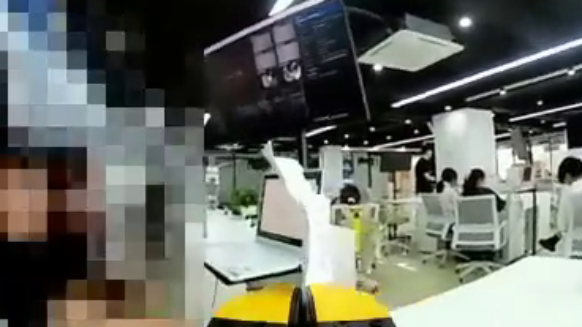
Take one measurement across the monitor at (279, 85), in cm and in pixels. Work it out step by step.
Actual size ≈ 35.1 cm
Edges: (265, 21), (291, 135)
Size in the image = √((291 − 265)² + (135 − 21)²) = 117 px
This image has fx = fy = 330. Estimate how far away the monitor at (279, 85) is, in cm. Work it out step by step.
Depth = focal length × actual size / size in the image = 330 × 35.1 / 117 = 99.0 cm
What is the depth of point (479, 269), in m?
2.870
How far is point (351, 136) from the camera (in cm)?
532.0
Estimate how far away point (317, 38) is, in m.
0.865
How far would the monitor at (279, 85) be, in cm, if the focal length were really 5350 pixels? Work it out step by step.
Depth = focal length × actual size / size in the image = 5350 × 35.1 / 117 = 1605.0 cm
